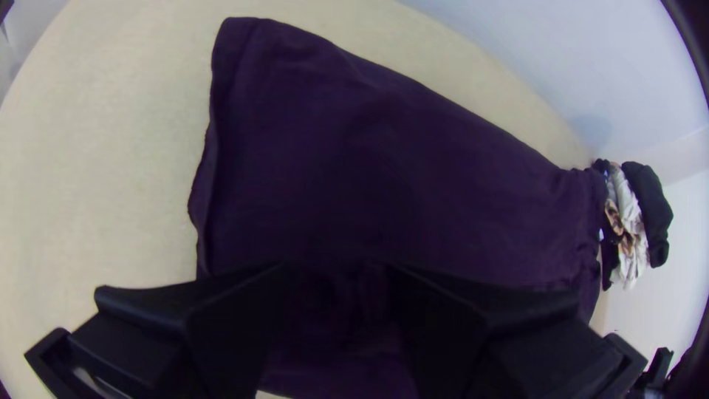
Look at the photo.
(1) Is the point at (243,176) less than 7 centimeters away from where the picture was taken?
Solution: no
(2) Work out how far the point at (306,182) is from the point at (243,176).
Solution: approx. 3.2 centimeters
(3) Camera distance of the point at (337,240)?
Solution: approx. 12.7 centimeters
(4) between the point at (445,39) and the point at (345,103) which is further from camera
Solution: the point at (445,39)
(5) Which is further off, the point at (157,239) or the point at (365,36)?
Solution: the point at (365,36)
